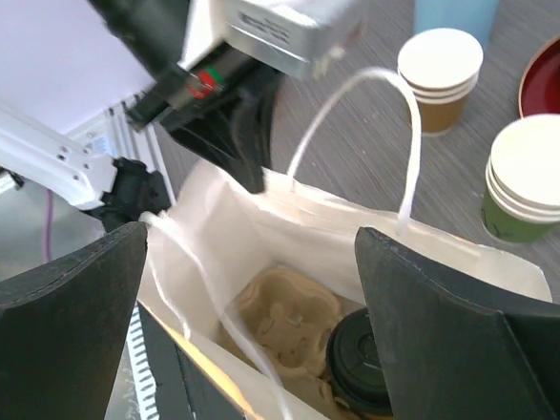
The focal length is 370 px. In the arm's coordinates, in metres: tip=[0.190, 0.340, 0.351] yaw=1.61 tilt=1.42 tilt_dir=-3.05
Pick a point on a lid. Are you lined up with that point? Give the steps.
Lid: pixel (525, 153)
Spot straight below the gripper: (342, 350)
Offset right in the picture ≈ 0.186 m
Offset up in the picture ≈ 0.132 m
Picture right, in the arm's axes = (cos(yaw), sin(yaw)) = (cos(1.61), sin(1.61)) = (-0.039, 0.999)
Picture up, in the arm's axes = (-sin(yaw), cos(yaw)) = (-0.999, -0.039)
Move = offset right × picture right + offset up × picture up = 0.186 × (-0.039, 0.999) + 0.132 × (-0.999, -0.039) = (-0.139, 0.181) m
New position = tip + move = (0.190, 0.340) + (-0.139, 0.181) = (0.051, 0.521) m
Length of the move = √((-0.139)² + 0.181²) = 0.228 m
Lined up (within 0.02 m)? 0.228 ≥ 0.02, so no
